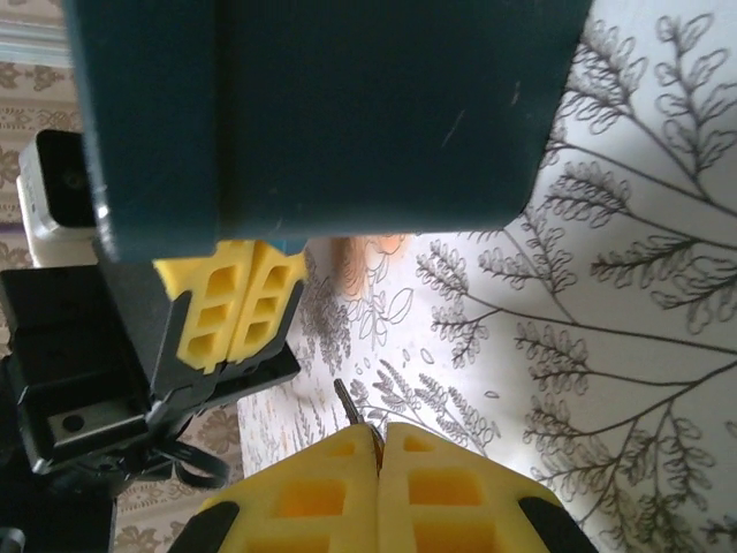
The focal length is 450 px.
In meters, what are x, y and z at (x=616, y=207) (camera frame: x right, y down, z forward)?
(0.040, -0.011, 0.072)

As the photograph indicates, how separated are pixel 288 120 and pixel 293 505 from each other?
0.059 meters

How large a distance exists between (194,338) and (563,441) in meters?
0.113

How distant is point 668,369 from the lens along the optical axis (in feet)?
0.217

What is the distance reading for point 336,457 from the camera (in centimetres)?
7.7

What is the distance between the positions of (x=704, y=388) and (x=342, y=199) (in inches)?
2.31

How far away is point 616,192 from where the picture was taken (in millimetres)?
72

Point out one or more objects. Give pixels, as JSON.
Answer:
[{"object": "key", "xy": [344, 395]}]

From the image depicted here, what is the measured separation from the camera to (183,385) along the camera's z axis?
0.149 metres

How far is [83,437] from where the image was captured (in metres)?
0.144

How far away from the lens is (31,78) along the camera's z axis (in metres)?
0.657

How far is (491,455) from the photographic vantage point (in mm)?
108

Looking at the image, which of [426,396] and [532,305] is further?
[426,396]

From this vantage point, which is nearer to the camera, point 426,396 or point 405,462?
point 405,462

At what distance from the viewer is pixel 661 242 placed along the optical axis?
66mm

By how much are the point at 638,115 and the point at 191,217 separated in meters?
0.068

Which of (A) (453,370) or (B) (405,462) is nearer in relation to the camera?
(B) (405,462)

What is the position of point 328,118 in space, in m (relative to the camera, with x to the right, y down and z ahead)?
(-0.006, -0.023, 0.064)
